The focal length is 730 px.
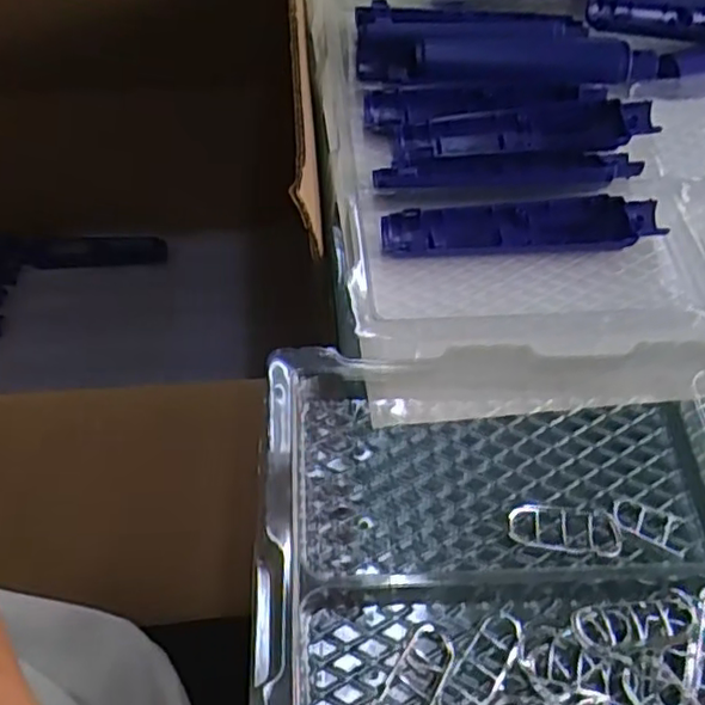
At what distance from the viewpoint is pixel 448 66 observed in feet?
1.73

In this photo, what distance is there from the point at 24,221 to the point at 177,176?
0.638ft

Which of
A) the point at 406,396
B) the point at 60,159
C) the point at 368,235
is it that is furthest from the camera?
the point at 60,159

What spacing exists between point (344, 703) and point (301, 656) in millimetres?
26

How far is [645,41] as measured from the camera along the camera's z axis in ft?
1.84

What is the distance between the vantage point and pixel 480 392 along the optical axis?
38.5 cm

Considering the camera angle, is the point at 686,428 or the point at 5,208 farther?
the point at 5,208

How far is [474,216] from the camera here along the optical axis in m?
0.46

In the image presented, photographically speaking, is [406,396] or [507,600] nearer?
[507,600]

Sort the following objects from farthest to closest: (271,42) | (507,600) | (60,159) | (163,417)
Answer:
1. (60,159)
2. (271,42)
3. (163,417)
4. (507,600)

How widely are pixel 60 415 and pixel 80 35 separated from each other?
33.9cm

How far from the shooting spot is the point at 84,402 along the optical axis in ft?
1.70

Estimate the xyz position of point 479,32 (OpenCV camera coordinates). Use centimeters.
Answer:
(9.6, -24.2, 55.4)

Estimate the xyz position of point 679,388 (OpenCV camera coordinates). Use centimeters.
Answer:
(17.5, 2.0, 39.3)

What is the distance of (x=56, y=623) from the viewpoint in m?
0.40

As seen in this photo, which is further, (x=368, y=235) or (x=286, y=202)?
(x=286, y=202)

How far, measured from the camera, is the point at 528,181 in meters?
0.47

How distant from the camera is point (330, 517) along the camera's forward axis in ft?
1.14

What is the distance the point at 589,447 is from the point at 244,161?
1.788 ft

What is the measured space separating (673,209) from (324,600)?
0.33 meters

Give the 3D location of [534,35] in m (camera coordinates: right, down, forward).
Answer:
(0.138, -0.240, 0.555)

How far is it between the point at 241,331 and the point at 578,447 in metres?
0.51

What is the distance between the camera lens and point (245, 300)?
32.26 inches
